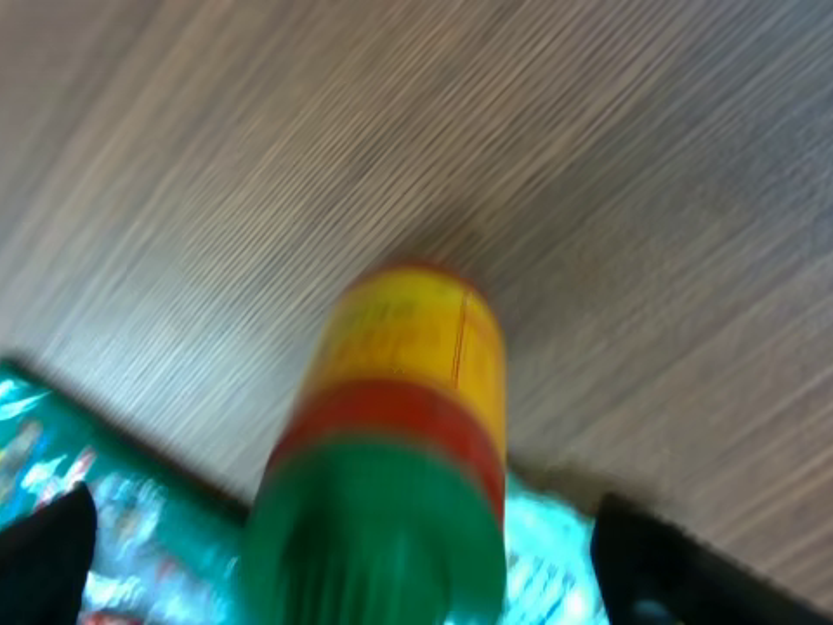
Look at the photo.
What's the left-right separation from the fingertips to the bottle @ (x=373, y=532)? Reply in plain English. Close to 0.5 cm right.
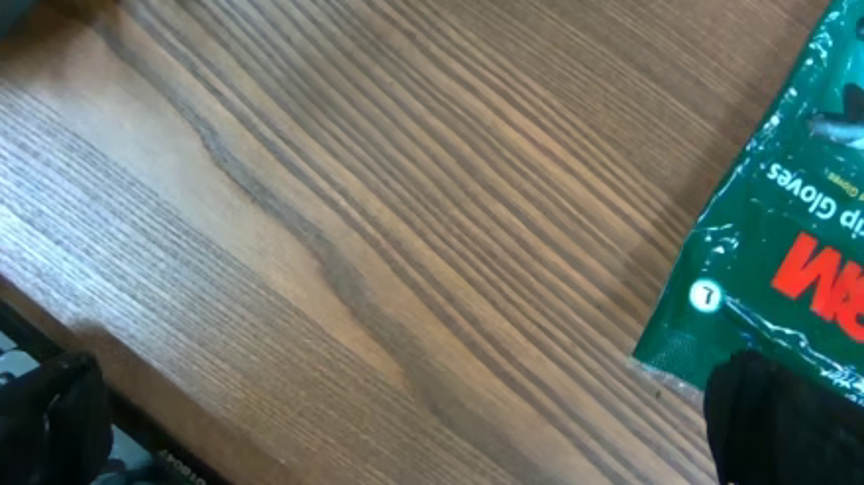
What's the left-right separation from the fingertips to the packet @ (x=851, y=254)? Reply in plain English. Close to 19.6 cm right.
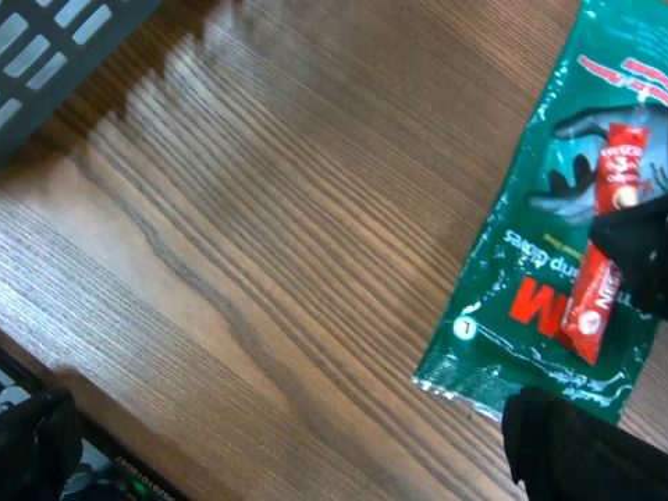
What's the left-right separation from the fingertips to the red coffee stick @ (x=599, y=279)? Reply in plain English. Close to 18.2 cm right.
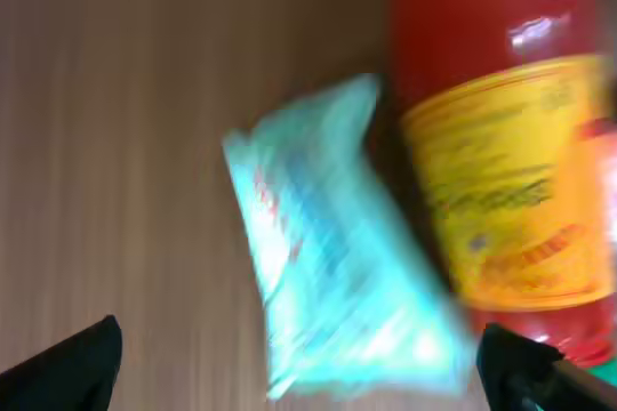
What's the left-right separation from the fingertips to the bottle @ (x=499, y=85)? Reply in plain English. Close to 6.3 cm right.
